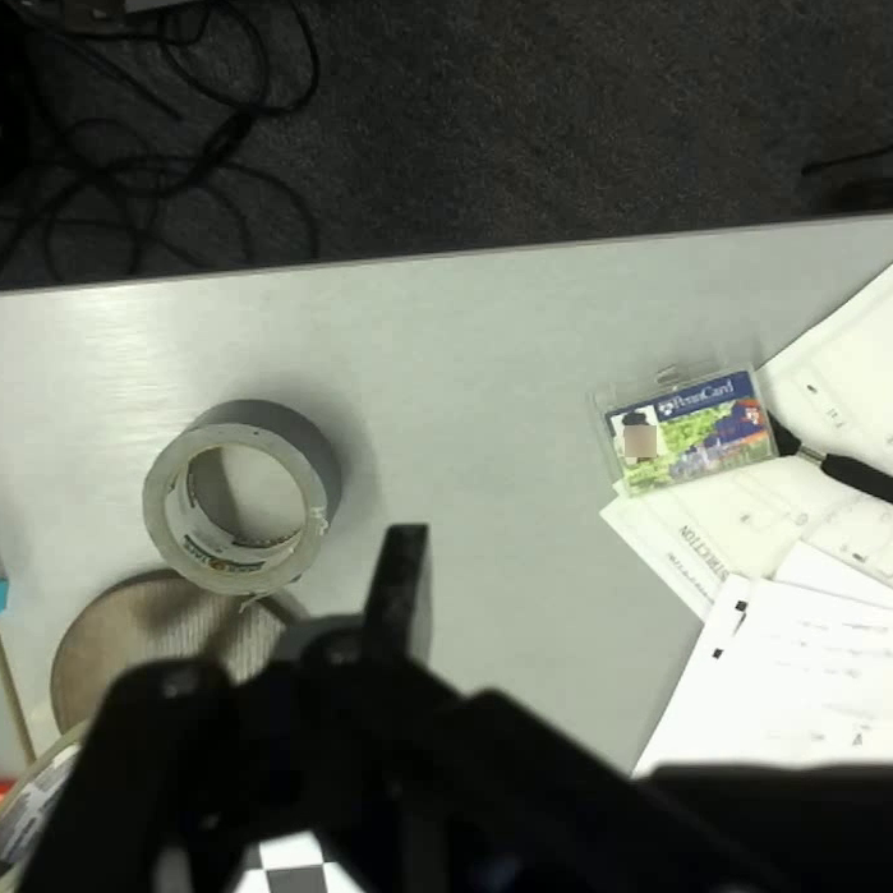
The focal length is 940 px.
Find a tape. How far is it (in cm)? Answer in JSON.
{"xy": [235, 565], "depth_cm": 53.8}
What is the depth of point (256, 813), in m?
0.114
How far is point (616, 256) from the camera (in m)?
0.526
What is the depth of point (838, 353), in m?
0.544
